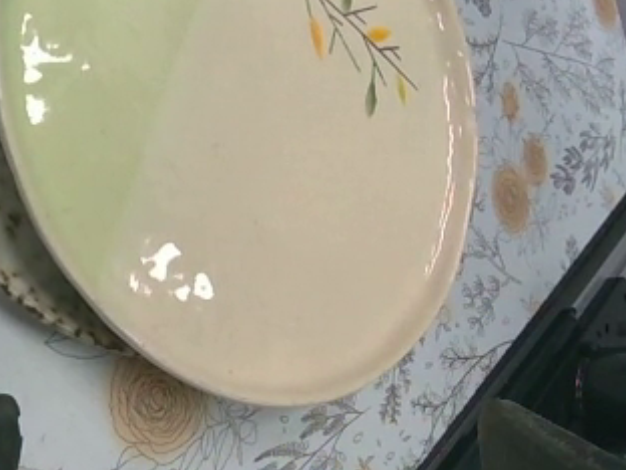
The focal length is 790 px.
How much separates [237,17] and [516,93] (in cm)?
24.5

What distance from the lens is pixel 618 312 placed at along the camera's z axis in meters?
0.52

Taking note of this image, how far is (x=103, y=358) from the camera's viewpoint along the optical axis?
23.9cm

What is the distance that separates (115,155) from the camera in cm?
22.7

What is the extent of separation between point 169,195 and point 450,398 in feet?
0.65

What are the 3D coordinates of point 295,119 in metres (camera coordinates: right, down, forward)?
(-0.006, -0.039, 0.280)

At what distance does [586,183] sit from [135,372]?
0.37 metres

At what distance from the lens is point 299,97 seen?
0.925ft

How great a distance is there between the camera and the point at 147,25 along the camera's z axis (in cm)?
24.1

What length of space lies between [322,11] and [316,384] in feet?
0.44

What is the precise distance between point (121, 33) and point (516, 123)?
286 mm

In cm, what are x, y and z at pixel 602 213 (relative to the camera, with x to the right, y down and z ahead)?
(19.2, -1.3, 54.1)

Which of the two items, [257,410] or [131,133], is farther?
[257,410]

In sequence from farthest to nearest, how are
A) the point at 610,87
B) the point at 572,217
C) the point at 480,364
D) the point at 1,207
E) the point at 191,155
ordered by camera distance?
1. the point at 610,87
2. the point at 572,217
3. the point at 480,364
4. the point at 191,155
5. the point at 1,207

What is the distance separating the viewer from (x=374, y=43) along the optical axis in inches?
12.33

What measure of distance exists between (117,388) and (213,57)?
110 mm

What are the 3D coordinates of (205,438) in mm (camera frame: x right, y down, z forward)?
(-37, 70, 264)

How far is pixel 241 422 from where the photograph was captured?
0.28 metres

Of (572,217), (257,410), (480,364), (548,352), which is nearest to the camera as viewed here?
(257,410)

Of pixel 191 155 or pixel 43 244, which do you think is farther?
pixel 191 155

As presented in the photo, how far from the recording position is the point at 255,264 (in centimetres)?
26.0

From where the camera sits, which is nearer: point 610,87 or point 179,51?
point 179,51

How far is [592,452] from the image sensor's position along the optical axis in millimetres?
112
